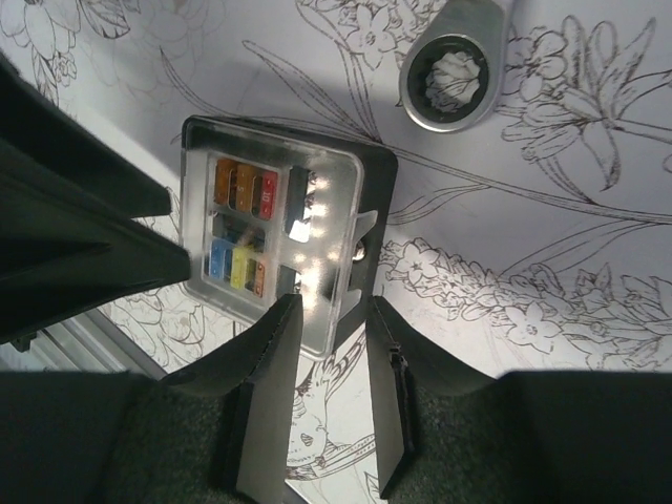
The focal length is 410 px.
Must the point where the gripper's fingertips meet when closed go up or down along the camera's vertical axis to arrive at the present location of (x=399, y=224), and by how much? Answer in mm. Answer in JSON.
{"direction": "up", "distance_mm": 31}

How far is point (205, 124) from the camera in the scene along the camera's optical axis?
0.558 ft

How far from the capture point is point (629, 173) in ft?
0.441

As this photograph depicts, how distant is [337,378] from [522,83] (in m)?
0.159

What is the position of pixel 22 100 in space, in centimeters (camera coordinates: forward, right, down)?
(16.5, -12.8, -6.2)

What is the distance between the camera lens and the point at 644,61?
0.125 metres

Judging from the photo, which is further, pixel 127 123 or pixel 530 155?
pixel 127 123

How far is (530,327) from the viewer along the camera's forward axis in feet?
0.534

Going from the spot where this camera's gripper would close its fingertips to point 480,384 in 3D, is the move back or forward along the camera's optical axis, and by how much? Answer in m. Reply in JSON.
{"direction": "back", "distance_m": 0.078}

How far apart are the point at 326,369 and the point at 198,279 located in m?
0.081

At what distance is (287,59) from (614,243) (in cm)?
15.0

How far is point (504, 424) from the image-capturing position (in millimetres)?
40

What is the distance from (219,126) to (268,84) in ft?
0.127

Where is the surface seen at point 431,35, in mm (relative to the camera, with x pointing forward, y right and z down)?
(141, 32, -76)

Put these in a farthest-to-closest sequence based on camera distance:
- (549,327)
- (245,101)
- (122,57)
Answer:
(122,57)
(245,101)
(549,327)

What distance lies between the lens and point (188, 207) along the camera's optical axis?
0.186 m

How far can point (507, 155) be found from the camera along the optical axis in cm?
15.0

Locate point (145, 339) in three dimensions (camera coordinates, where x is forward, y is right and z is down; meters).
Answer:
(0.292, -0.138, 0.061)

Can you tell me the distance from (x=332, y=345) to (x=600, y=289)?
0.102m

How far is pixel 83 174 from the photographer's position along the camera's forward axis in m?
0.189

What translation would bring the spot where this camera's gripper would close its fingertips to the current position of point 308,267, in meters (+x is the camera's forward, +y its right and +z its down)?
(0.012, -0.006, -0.013)

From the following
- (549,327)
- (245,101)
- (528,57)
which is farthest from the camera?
(245,101)

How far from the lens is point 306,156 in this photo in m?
0.149

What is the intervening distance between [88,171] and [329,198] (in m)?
0.121

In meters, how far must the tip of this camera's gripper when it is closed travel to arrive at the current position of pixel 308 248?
0.023

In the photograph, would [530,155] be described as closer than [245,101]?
Yes
